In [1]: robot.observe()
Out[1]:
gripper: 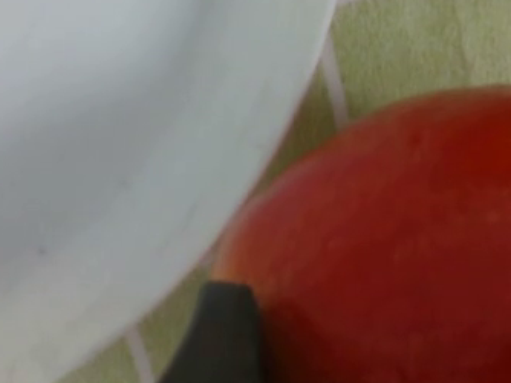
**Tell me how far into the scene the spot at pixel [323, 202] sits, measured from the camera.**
Around 10.6 cm.

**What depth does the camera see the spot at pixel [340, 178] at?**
Around 10.7 cm.

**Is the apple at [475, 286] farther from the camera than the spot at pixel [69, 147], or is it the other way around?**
The spot at pixel [69, 147].

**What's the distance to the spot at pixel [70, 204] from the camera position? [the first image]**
Around 15.6 cm.

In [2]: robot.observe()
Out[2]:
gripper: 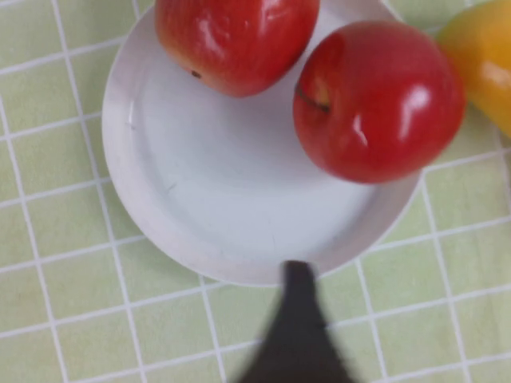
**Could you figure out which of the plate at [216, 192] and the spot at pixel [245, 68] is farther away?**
The plate at [216, 192].

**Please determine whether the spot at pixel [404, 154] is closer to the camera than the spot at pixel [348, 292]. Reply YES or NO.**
YES.

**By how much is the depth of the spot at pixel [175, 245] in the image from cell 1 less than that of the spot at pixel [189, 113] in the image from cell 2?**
14.9 cm.

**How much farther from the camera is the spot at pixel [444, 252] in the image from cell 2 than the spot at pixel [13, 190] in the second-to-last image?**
13.3 cm.

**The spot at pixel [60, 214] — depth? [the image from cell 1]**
Around 15.6 cm.

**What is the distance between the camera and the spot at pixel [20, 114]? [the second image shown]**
Around 30.2 cm.

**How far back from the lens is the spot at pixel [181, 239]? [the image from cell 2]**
Around 28.9 cm.

